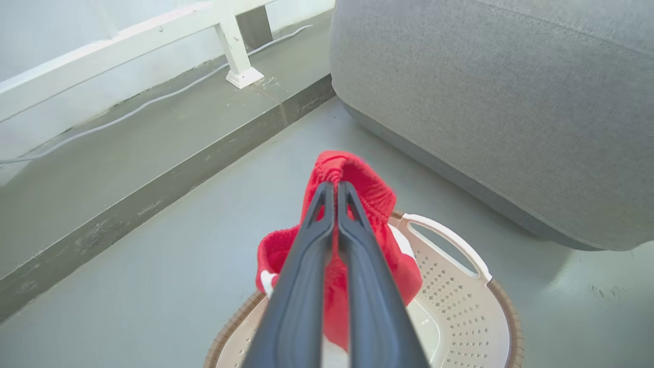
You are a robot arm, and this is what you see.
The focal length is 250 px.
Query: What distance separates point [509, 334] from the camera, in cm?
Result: 23.7
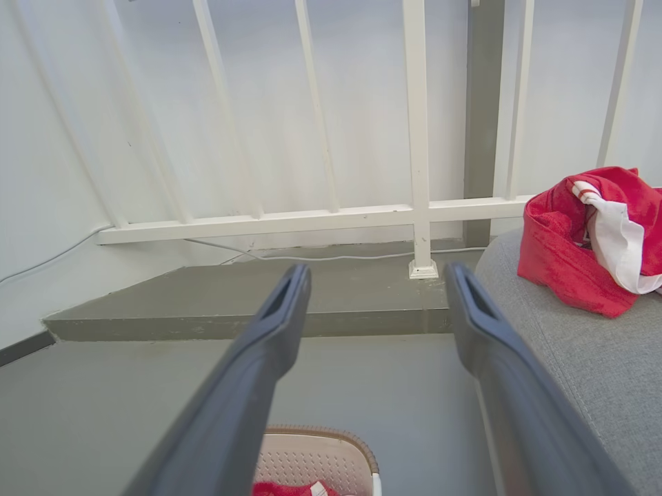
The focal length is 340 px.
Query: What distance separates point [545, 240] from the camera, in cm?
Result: 32.1
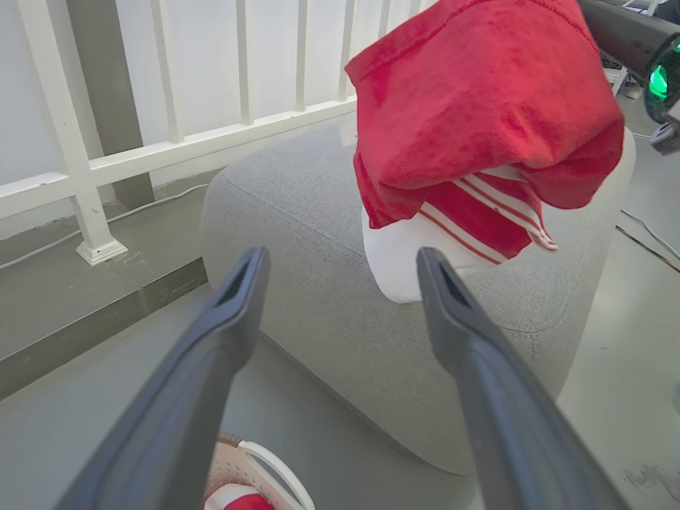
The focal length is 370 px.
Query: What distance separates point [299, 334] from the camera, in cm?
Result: 51.8
